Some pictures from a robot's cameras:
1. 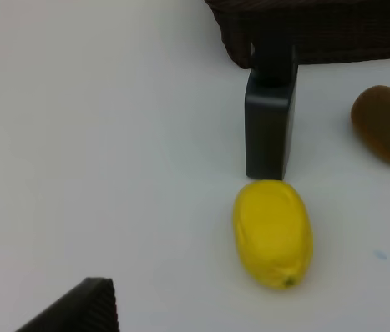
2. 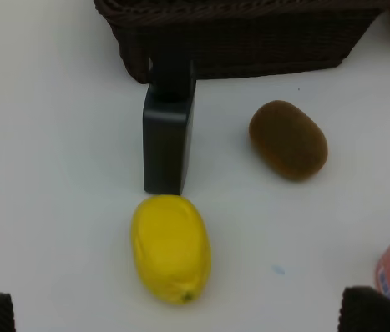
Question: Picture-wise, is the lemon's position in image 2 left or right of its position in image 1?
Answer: left

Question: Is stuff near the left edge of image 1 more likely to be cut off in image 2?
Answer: yes

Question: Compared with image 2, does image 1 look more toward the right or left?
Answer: left

